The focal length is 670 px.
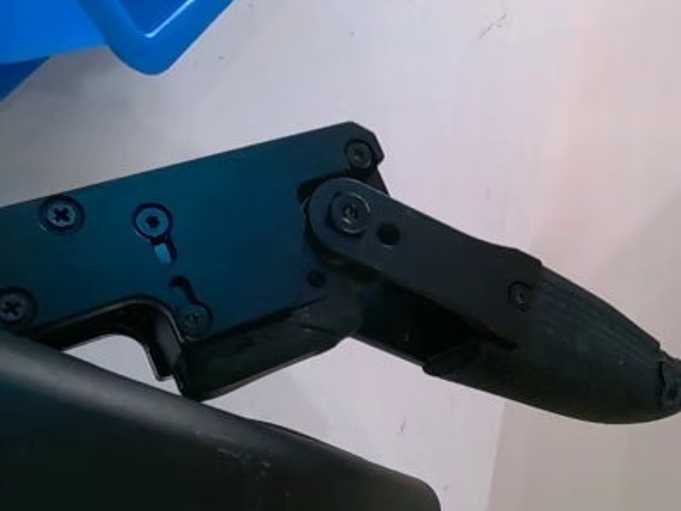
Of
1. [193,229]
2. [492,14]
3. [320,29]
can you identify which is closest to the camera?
[193,229]

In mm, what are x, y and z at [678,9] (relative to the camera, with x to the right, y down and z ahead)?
(305, -222, 598)

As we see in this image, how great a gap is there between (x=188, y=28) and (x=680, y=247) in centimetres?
45.4

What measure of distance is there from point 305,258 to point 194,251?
0.045ft

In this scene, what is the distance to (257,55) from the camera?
29.2 cm

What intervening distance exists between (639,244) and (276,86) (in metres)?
0.35

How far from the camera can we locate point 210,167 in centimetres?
8.5

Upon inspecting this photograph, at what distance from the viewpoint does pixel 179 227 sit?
0.267 ft

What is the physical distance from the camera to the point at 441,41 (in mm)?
427

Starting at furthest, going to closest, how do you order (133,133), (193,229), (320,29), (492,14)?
1. (492,14)
2. (320,29)
3. (133,133)
4. (193,229)

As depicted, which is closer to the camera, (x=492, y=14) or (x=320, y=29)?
(x=320, y=29)

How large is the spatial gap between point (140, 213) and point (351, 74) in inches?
11.11

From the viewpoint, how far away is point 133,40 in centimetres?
15.4

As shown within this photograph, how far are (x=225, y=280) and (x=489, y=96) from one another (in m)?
0.43

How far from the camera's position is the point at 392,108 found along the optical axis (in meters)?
0.38

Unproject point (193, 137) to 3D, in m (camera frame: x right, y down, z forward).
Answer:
(-0.054, -0.043, 0.259)

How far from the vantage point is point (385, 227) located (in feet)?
0.29

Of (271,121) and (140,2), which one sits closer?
(140,2)

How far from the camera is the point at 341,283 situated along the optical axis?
0.285 feet

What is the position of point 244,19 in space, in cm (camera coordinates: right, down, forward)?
(-3.9, -9.6, 28.7)

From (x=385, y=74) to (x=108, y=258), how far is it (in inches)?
12.41

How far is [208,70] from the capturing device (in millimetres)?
268
